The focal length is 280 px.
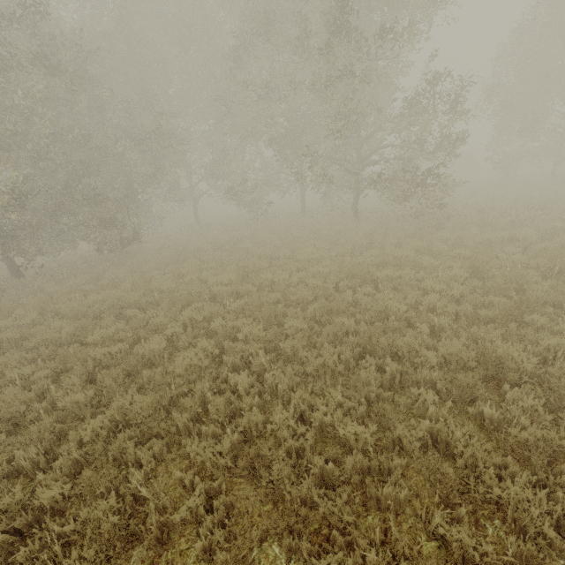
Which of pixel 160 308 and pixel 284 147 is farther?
pixel 284 147

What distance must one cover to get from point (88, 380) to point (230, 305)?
12.1 feet

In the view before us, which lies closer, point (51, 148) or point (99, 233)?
point (51, 148)

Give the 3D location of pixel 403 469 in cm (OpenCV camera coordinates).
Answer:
(155, 238, 360)

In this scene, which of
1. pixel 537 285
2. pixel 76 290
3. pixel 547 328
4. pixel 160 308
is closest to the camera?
pixel 547 328

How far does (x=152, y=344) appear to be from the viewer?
635 cm

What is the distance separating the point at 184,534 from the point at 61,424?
11.9ft

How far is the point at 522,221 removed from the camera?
1195cm

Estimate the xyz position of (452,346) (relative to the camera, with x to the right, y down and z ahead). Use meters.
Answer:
(2.92, 1.10, 4.85)

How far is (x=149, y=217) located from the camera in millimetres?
23484

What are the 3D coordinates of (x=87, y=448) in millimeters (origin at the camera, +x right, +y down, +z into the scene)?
(-3044, 2589, 4418)

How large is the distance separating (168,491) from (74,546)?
104 centimetres

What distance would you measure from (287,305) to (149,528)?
18.4ft

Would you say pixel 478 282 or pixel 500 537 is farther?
pixel 478 282

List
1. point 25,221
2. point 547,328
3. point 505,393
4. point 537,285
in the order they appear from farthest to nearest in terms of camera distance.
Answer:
1. point 25,221
2. point 537,285
3. point 547,328
4. point 505,393

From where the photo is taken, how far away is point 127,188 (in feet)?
54.9

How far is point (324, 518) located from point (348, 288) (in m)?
6.22

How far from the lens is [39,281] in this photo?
14.0 metres

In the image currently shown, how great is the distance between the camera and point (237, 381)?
17.3 ft

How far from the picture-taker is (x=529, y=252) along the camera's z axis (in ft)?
29.2

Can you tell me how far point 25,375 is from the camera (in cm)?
646

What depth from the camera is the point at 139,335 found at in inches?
311

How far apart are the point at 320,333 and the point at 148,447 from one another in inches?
159
